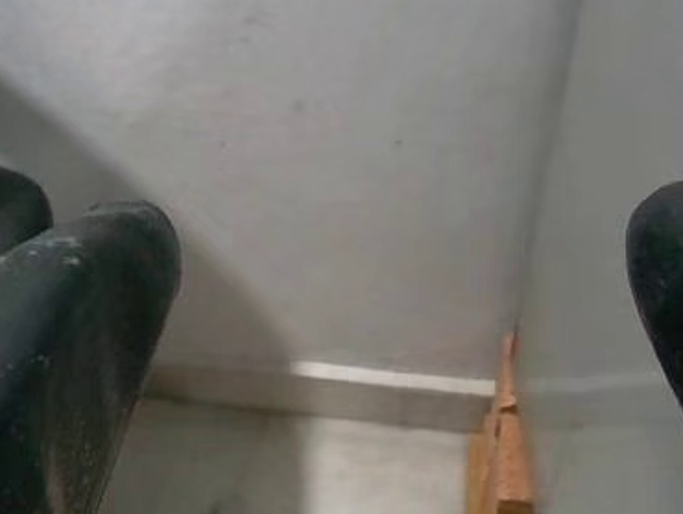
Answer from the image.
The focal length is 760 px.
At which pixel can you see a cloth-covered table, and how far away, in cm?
cloth-covered table not found
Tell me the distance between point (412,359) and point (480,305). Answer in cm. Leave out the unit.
11.6
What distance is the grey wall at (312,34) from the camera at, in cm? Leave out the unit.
63.2
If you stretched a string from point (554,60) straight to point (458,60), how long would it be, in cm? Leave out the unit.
8.0
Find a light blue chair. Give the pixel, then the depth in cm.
no light blue chair in view
